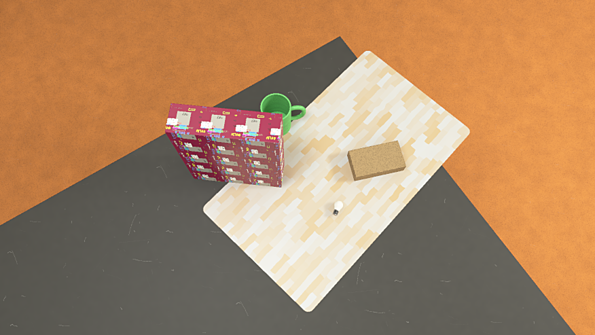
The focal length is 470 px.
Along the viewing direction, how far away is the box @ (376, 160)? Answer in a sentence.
From the viewpoint of this photo, the box @ (376, 160) is 1.119 metres away.

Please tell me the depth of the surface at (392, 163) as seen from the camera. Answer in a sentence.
The surface at (392, 163) appears at a camera distance of 1.118 metres.

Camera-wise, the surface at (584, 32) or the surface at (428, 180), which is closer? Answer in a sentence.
Comparing the surface at (584, 32) and the surface at (428, 180), the smaller distance from the camera belongs to the surface at (428, 180).

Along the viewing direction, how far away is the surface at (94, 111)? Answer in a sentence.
The distance from the camera to the surface at (94, 111) is 2.091 metres.

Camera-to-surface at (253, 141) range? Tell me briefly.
The surface at (253, 141) sits 0.868 metres from the camera.

